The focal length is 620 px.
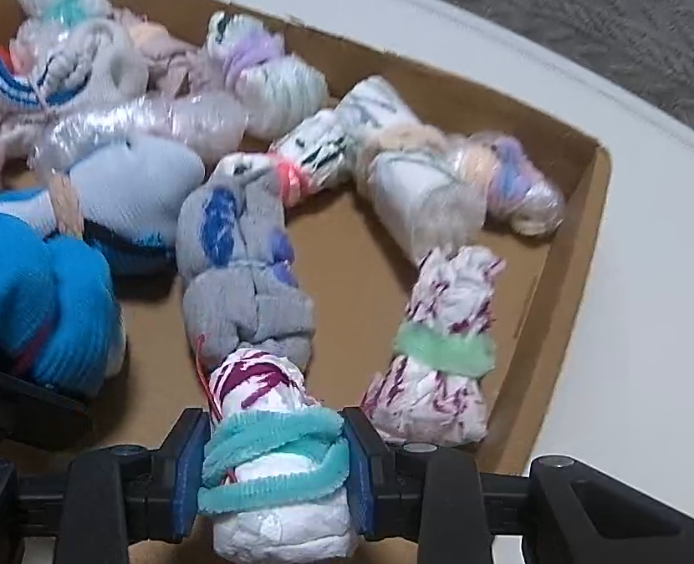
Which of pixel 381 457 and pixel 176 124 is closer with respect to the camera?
pixel 381 457

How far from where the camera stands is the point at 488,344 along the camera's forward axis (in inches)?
7.64

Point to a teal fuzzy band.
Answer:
[272, 462]

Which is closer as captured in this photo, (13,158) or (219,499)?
(219,499)

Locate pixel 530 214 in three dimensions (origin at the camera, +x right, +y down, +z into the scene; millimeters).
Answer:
(77, -28, 251)

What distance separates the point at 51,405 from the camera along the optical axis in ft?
0.484

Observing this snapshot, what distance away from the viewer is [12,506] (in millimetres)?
81

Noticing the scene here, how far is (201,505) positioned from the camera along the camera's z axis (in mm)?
118

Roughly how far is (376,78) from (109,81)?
0.119 metres

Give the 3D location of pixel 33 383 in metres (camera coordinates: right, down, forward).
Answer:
(-0.080, 0.027, 0.145)

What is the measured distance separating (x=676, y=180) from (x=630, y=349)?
12.8cm

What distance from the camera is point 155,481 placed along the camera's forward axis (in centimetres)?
9.8

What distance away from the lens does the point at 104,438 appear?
0.628 feet

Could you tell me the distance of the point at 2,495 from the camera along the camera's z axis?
7.7 centimetres

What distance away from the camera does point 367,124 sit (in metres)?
0.246

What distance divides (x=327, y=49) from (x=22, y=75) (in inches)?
5.71

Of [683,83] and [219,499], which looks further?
[683,83]

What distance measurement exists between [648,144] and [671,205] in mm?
50
